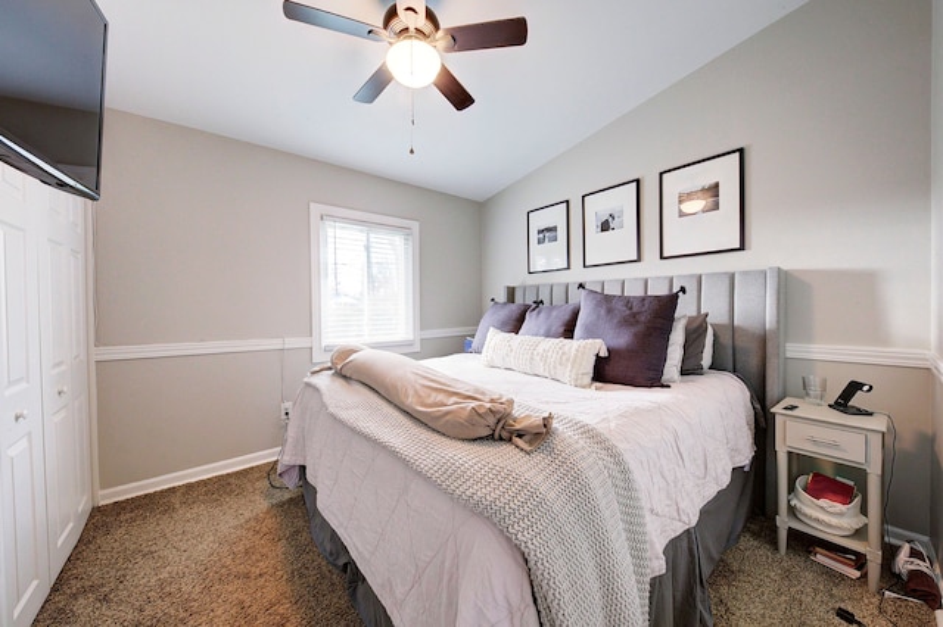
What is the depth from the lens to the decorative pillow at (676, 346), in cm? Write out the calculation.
Edges: (682, 315), (669, 385)
Physical size across the view ~ 38.5 cm
Size in the image = sqrt((682 - 669)**2 + (385 - 315)**2) = 71 px
Focal length ~ 340 px
Depth = focal length * physical size / size in the image = 340 * 38.5 / 71 = 184.4 cm
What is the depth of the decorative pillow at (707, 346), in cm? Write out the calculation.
Edges: (710, 324), (705, 371)
Physical size across the view ~ 27.5 cm
Size in the image = sqrt((710 - 705)**2 + (371 - 324)**2) = 47 px
Depth = focal length * physical size / size in the image = 340 * 27.5 / 47 = 198.9 cm
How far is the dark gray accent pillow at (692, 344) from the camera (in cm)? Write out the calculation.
Edges: (697, 314), (691, 374)
Physical size across the view ~ 34.8 cm
Size in the image = sqrt((697 - 691)**2 + (374 - 314)**2) = 60 px
Depth = focal length * physical size / size in the image = 340 * 34.8 / 60 = 197.2 cm
